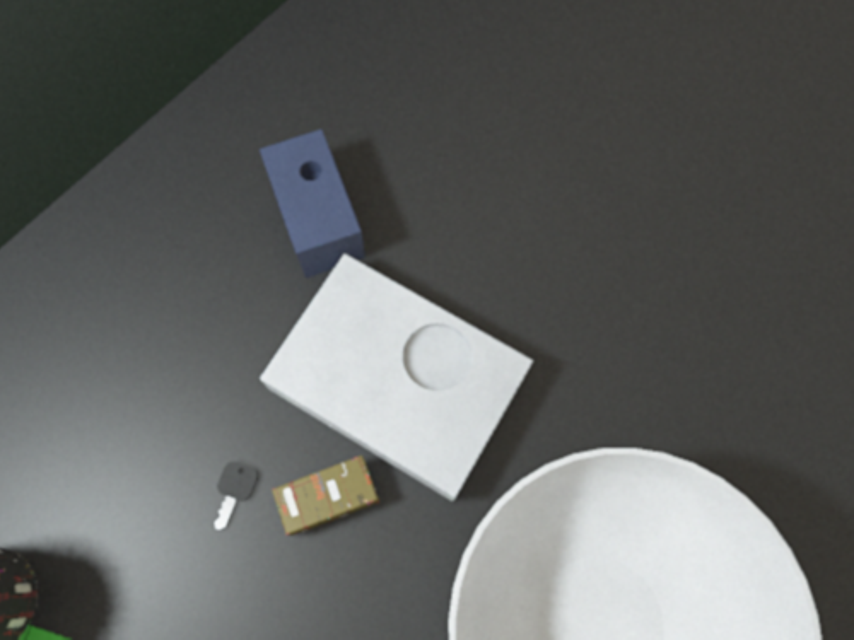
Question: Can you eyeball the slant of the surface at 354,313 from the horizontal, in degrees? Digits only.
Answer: 0

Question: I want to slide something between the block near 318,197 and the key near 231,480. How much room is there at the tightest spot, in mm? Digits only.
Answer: 137

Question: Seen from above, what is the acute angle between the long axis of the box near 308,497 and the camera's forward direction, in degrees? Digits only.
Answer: 66

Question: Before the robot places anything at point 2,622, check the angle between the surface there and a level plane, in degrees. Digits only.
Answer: 90

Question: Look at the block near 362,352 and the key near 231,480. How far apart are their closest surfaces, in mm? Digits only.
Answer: 50

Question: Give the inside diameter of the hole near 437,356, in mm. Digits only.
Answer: 46

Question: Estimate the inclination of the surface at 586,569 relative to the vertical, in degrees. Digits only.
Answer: 90

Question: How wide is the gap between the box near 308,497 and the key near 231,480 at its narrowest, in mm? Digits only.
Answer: 16

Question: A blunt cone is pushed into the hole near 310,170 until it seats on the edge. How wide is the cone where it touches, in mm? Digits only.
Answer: 16

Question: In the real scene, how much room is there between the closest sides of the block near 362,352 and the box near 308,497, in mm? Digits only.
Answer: 7

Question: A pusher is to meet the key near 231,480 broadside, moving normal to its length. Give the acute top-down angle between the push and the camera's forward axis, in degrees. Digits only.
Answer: 71

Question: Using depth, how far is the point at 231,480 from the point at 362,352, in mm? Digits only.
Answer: 122

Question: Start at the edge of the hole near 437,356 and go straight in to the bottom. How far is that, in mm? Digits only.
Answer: 8

